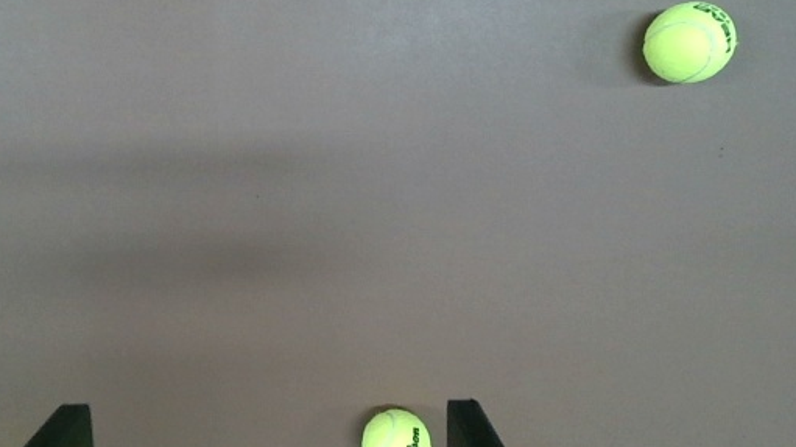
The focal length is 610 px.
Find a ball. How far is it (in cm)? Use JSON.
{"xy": [689, 44], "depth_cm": 48.1}
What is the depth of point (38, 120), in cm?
57.9
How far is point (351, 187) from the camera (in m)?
0.576
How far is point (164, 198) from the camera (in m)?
0.589
